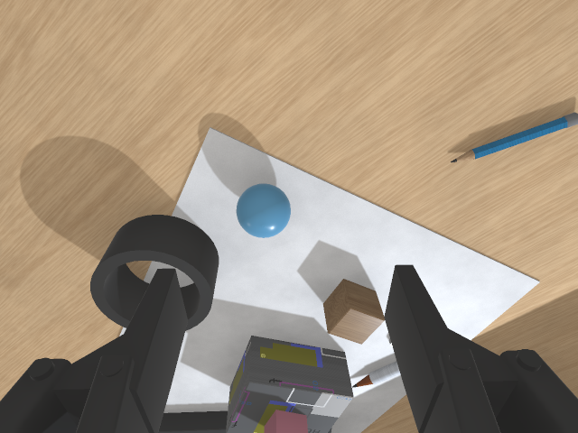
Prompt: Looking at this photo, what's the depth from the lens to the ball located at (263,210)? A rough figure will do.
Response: 0.27 m

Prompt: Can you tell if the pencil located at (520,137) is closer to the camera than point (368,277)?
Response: Yes

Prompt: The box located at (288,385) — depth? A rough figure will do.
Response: 0.37 m

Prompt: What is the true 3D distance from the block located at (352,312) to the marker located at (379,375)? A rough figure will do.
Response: 0.15 m

